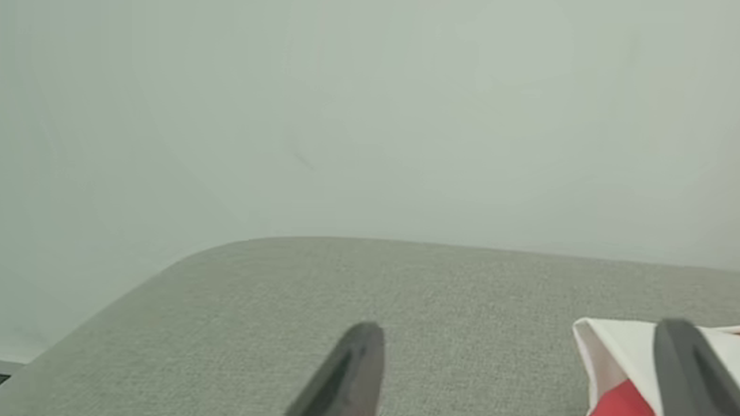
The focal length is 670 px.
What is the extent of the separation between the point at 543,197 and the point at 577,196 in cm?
3.3

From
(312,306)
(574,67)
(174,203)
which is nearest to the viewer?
(312,306)

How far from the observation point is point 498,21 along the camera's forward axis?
611 millimetres

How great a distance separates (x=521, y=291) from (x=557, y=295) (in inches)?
0.92

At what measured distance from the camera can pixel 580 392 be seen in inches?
12.01

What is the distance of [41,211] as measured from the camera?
0.828 metres

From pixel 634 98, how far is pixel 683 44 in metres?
0.061

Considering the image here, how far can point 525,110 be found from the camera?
62.7 cm

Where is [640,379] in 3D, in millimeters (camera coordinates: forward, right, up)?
(213, 93, -59)

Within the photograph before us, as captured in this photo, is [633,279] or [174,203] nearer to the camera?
[633,279]

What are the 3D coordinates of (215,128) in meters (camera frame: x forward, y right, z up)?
(0.726, -0.148, 0.075)

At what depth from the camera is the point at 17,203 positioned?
83.5 centimetres

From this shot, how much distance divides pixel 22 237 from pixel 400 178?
45.8cm

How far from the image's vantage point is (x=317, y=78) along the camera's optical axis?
26.64 inches

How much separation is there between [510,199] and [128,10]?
40.1 centimetres

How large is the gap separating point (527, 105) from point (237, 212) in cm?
32.5

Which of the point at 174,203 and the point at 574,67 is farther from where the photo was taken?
the point at 174,203

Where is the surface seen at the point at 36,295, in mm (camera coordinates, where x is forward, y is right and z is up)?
(873, -392, -109)

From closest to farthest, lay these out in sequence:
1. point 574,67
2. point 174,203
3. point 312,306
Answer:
point 312,306 < point 574,67 < point 174,203

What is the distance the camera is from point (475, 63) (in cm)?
62.8

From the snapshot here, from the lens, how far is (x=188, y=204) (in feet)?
2.510

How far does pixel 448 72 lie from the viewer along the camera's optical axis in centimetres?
63.7

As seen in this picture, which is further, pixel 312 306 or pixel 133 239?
pixel 133 239
